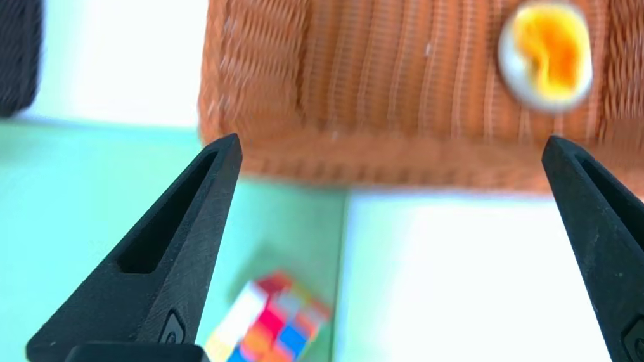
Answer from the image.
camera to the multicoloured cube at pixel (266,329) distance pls Estimated at 0.275m.
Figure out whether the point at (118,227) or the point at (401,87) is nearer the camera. The point at (401,87) is the nearer one.
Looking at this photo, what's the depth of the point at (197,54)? I'd say 0.368m.
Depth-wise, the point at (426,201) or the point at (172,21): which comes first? The point at (426,201), it seems.
